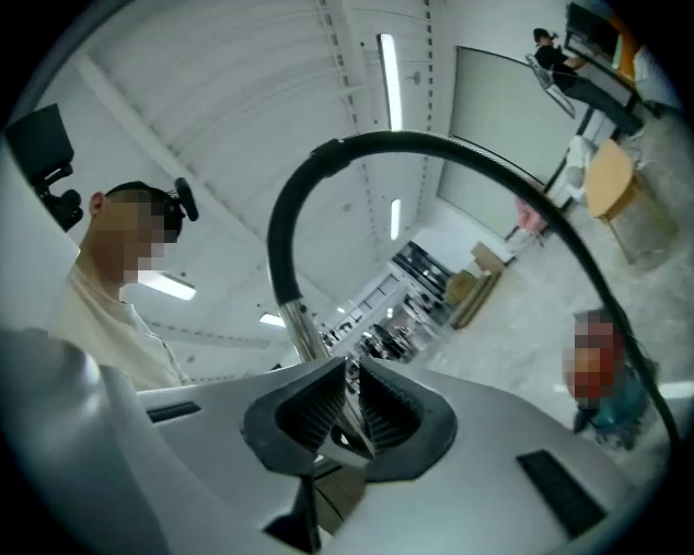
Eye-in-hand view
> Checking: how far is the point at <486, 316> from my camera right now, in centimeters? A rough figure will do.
Its depth is about 251 centimeters.
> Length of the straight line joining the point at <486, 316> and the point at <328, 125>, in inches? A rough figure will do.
Close to 152 inches.
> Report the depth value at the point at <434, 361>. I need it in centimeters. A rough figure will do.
The camera is 311 centimeters from the point at <434, 361>.
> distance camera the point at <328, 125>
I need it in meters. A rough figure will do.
1.47 meters.
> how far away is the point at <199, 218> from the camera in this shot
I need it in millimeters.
It's 1249 millimeters away.
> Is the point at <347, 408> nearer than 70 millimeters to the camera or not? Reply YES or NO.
NO.
